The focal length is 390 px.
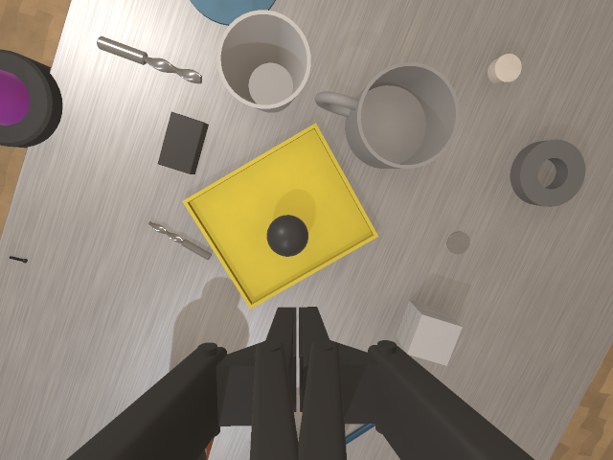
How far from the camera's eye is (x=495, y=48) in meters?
0.40

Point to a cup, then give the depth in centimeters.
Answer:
(263, 59), 38.2 centimeters

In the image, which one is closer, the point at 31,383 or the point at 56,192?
the point at 56,192

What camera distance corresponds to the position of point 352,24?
1.289 ft

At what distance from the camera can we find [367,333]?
443mm

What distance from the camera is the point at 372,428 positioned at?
461 millimetres

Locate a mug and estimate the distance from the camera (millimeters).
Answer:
[398, 116], 404 millimeters

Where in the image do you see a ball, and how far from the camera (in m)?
(287, 236), 0.377 m

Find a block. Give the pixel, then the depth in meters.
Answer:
(183, 143), 0.384 meters

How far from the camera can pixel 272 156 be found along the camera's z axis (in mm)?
407

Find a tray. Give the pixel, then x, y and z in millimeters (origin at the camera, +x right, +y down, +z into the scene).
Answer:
(271, 194), at (-37, -38, 413)

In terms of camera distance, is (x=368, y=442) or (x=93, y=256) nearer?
(x=93, y=256)

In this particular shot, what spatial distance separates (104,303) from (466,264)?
0.40 metres

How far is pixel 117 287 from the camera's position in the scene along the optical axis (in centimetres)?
42.5

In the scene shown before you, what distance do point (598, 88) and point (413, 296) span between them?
293 millimetres

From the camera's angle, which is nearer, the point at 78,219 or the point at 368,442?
the point at 78,219

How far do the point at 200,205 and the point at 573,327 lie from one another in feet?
1.46

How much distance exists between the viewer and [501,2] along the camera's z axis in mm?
395

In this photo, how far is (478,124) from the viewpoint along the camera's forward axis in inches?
16.22

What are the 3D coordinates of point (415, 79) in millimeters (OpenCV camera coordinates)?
(100, -139, 359)

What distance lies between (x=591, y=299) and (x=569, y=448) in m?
1.09

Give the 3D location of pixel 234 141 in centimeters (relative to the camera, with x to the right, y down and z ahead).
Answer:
(-7.5, -9.2, 40.6)

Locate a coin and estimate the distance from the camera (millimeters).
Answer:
[458,242], 429 millimeters
